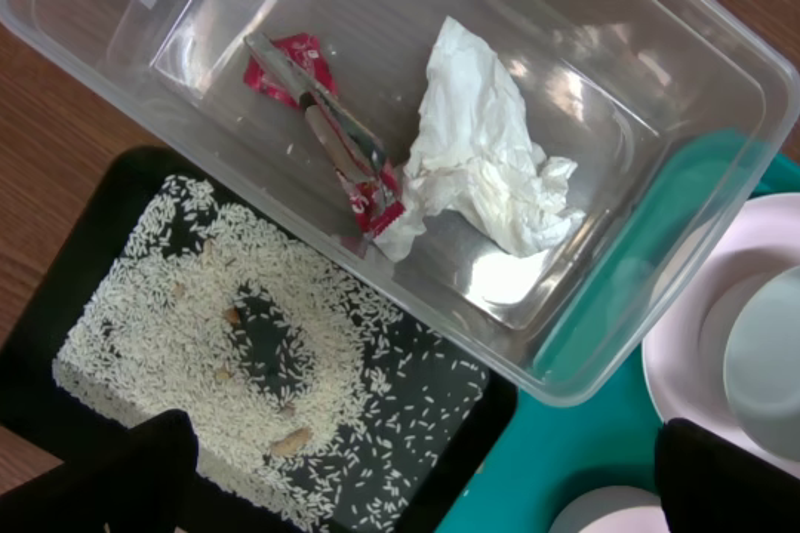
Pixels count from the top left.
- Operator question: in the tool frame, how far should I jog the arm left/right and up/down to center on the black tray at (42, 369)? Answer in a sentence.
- Shift 0.253 m left and 0.125 m down.
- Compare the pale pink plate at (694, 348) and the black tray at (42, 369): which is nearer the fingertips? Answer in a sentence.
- Pretty sure it's the pale pink plate.
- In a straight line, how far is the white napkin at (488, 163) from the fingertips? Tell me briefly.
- About 0.194 m from the white napkin at (488, 163).
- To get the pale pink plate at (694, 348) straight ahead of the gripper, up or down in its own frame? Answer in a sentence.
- You'd move down.
